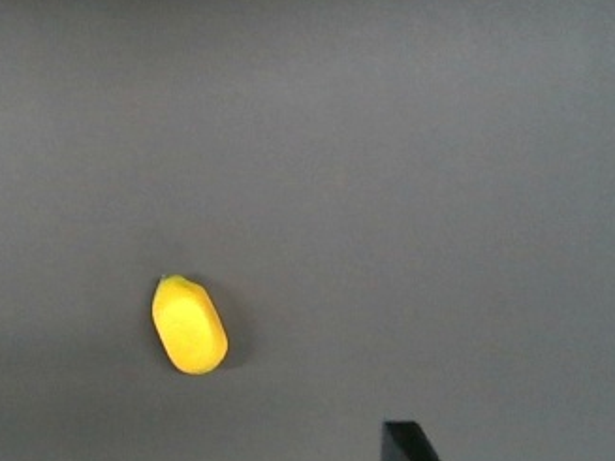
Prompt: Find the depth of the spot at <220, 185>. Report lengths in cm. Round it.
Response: 57 cm.

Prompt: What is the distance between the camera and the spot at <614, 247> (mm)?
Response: 604 mm.

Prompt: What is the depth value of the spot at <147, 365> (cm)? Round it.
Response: 60 cm.

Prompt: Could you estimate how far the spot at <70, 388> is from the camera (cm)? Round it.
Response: 59 cm.

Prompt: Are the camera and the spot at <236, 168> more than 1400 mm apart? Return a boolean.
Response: False

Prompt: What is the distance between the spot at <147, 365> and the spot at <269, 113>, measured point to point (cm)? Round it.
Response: 22 cm.

